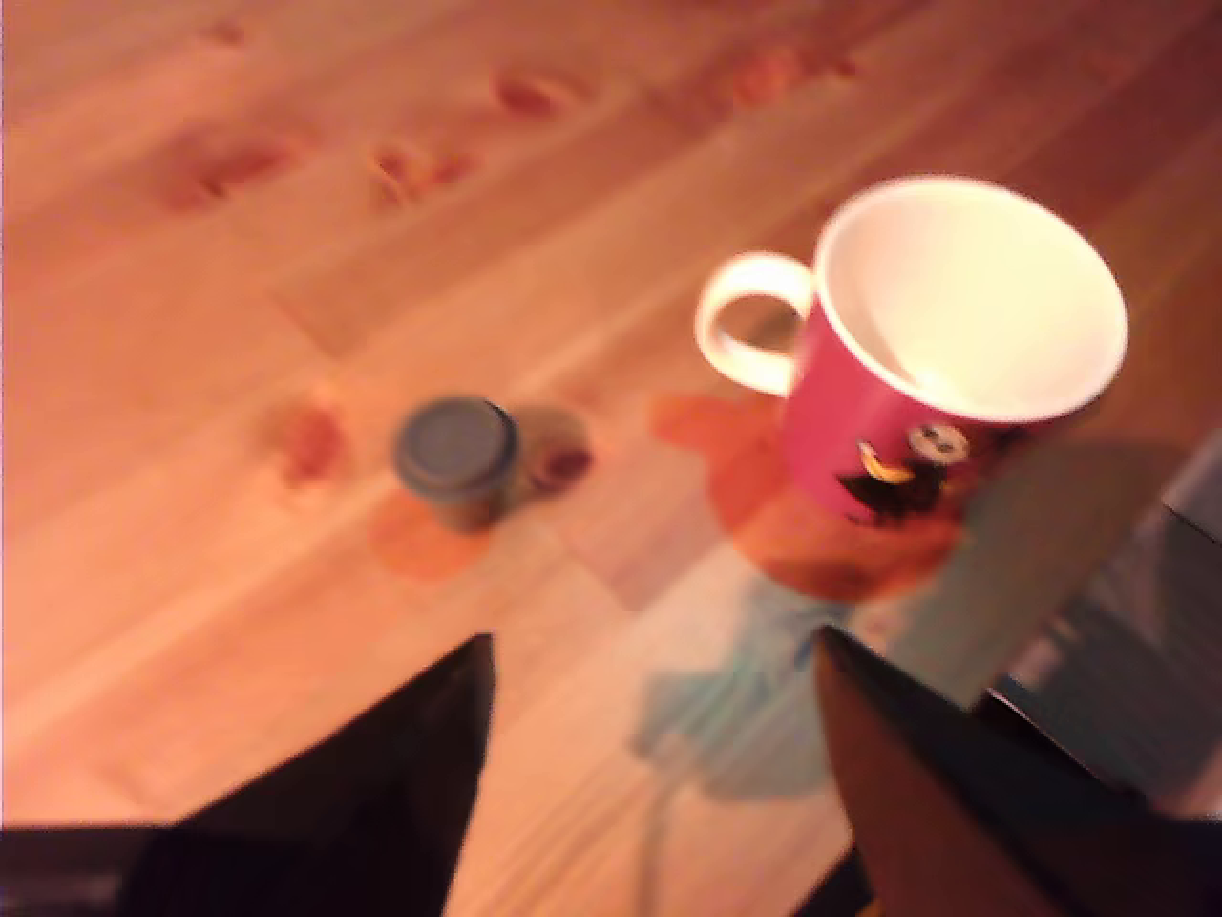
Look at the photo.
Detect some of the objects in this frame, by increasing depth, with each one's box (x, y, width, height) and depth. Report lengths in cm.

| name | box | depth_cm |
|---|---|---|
| small jar with lid | [393, 397, 126, 134] | 24.3 |
| pink mug | [695, 176, 433, 349] | 28.2 |

